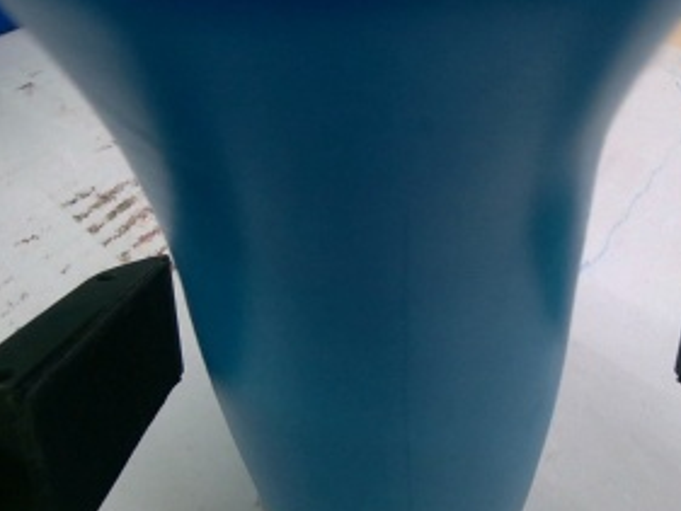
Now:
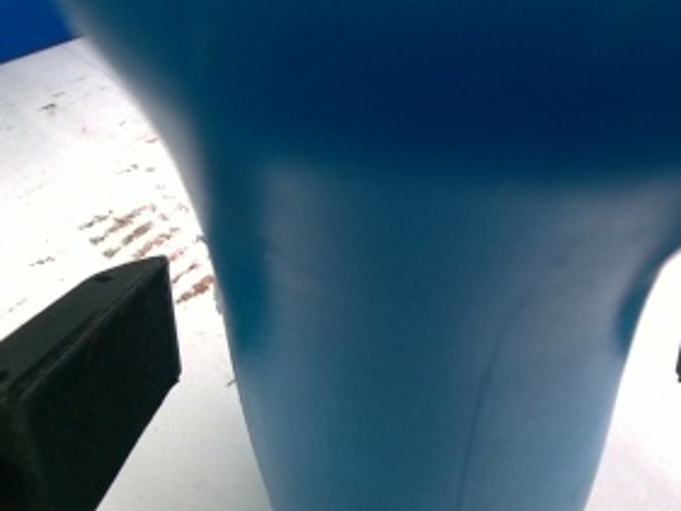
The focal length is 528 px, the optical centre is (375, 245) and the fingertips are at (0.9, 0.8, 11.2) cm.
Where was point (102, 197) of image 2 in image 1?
[84, 174]
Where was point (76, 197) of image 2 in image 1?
[57, 175]
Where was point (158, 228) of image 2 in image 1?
[141, 202]
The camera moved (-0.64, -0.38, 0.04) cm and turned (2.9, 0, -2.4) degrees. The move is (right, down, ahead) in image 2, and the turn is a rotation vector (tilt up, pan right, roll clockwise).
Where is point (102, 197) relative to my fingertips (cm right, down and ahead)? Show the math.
Match in image 1: (84, 174)
Lens distortion: small
With the camera's turn undone = (84, 174) rotated by (-2.9, 0, 2.4) degrees = (88, 189)
Disparity in x = 88 - 102 = -14 px
Pixels from centre = 88 - 375 = -287 px
Depth = (focal length × move right - pixels from centre × move ahead) / disparity = (528 × (-0.64) - (-287) × 0.04) / (-14) = (-337.92 - (-11.48)) / (-14) = -326.44 / (-14) = 23.3 cm
Right of the camera = (x - centre x) × depth / focal length = (102 - 375) × 23.3 / 528 = -12.0 cm
Down from the camera = (y - centre y) × depth / focal length = (197 - 245) × 23.3 / 528 = -2.1 cm
From the fingertips = (right, down, depth) - fingertips = (-12.0, -2.1, 23.3) - (0.9, 0.8, 11.2) = (-12.9, -2.9, 12.1) cm
Would closing now pinch that exact spot? no
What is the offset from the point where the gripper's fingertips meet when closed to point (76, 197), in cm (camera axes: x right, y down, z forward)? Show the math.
Match in image 1: (57, 175)
Lens distortion: small
With the camera's turn undone = (57, 175) rotated by (-2.9, 0, 2.4) degrees = (62, 189)
Disparity in x = 62 - 76 = -14 px
Pixels from centre = 62 - 375 = -313 px
Depth = (focal length × move right - pixels from centre × move ahead) / disparity = (528 × (-0.64) - (-313) × 0.04) / (-14) = (-337.92 - (-12.52)) / (-14) = -325.4 / (-14) = 23.2 cm
Right of the camera = (x - centre x) × depth / focal length = (76 - 375) × 23.2 / 528 = -13.1 cm
Down from the camera = (y - centre y) × depth / focal length = (197 - 245) × 23.2 / 528 = -2.1 cm
From the fingertips = (right, down, depth) - fingertips = (-13.1, -2.1, 23.2) - (0.9, 0.8, 11.2) = (-14.0, -2.9, 12.0) cm
Would closing now pinch that exact spot? no
